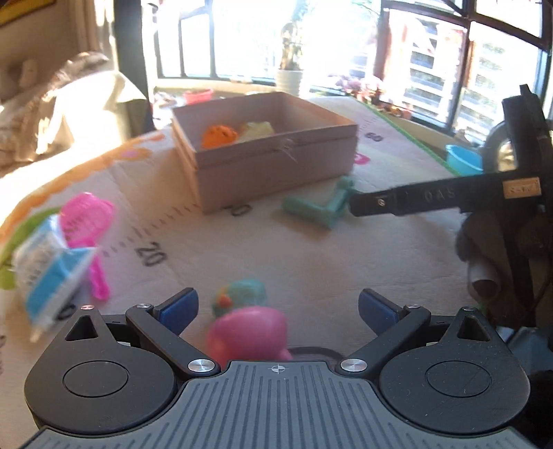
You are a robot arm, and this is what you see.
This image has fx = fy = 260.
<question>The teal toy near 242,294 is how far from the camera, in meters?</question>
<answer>0.133 m</answer>
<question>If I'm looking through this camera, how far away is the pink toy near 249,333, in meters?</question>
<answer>0.113 m</answer>
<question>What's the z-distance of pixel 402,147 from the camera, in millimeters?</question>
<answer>392 mm</answer>
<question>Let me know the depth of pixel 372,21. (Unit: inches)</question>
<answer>57.8 in</answer>
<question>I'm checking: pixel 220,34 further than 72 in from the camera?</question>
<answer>yes</answer>
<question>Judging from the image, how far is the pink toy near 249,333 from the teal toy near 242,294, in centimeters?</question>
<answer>2.5 cm</answer>
